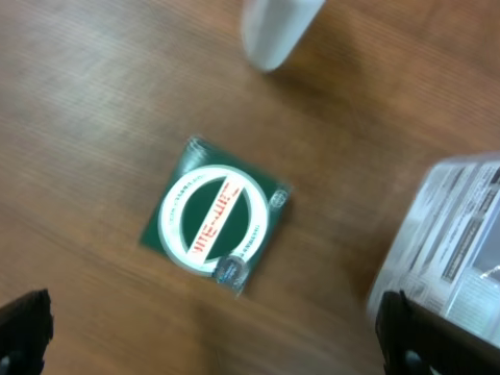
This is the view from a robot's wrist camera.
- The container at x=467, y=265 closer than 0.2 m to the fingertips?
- yes
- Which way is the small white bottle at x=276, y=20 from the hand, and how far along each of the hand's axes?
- right: 0.025 m, then up: 0.073 m, then forward: 0.079 m
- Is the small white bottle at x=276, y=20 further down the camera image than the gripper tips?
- no
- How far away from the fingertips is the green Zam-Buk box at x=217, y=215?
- about 0.086 m
